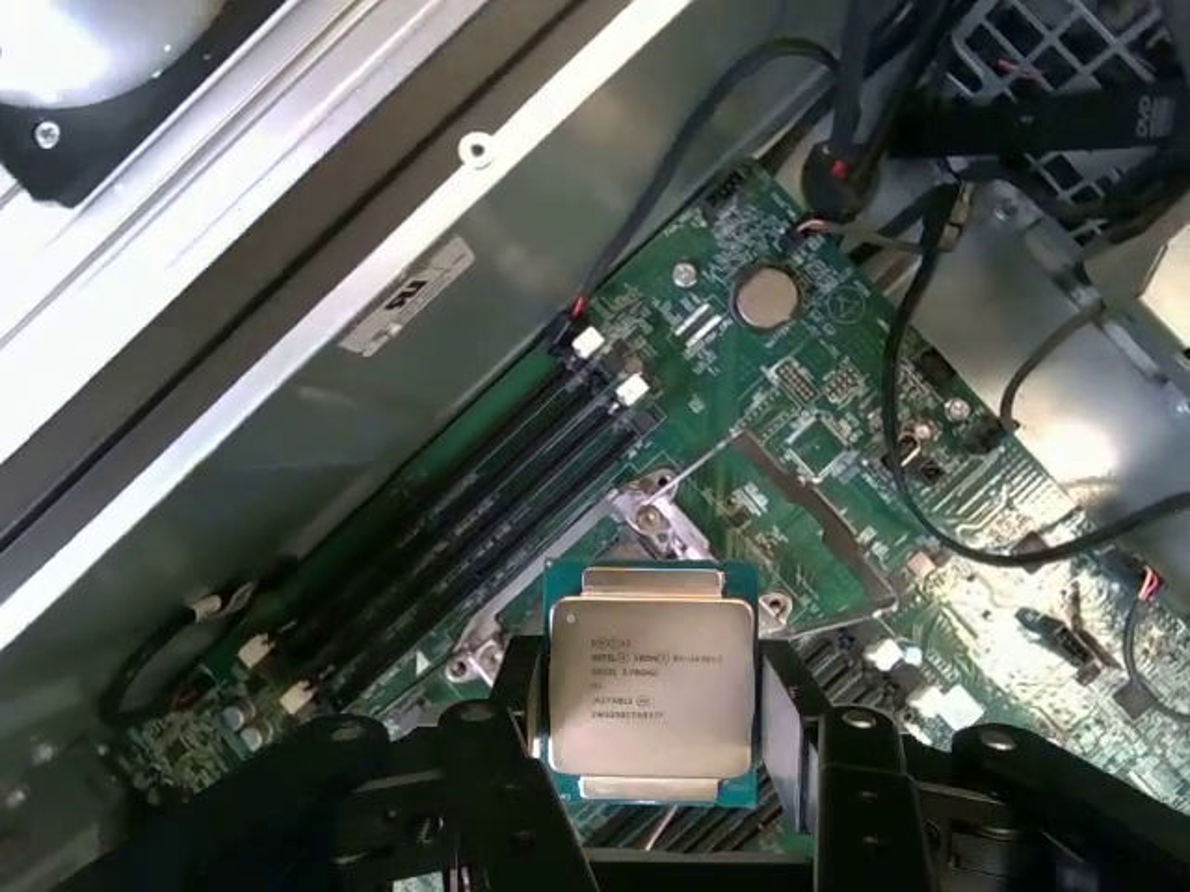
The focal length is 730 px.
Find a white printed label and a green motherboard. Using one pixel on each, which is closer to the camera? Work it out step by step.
White printed label: at (406, 305), depth ≈ 14.2 cm
Green motherboard: at (753, 428), depth ≈ 24.5 cm
Depths: 14.2 < 24.5
Closer: white printed label
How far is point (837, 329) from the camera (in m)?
0.244
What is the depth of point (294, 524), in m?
0.229
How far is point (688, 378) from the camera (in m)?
0.246
